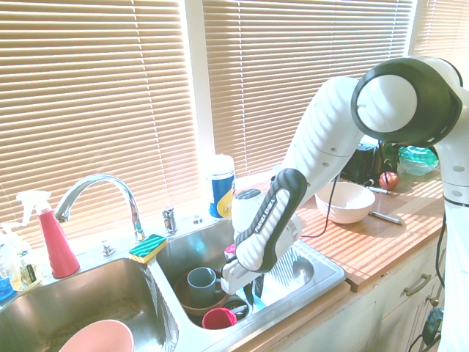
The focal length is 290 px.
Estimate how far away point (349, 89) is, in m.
0.451
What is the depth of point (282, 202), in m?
0.529
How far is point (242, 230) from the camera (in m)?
0.708
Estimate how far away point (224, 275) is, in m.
0.728
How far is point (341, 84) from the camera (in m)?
0.458
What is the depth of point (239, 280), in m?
0.750
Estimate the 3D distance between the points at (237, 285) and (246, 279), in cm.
3.1
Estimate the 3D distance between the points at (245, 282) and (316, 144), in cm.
44.3
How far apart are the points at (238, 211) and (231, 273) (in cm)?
16.0
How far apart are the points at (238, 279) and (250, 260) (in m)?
0.181
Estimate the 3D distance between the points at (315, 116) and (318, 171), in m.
0.095
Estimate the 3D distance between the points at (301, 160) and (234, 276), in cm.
37.4
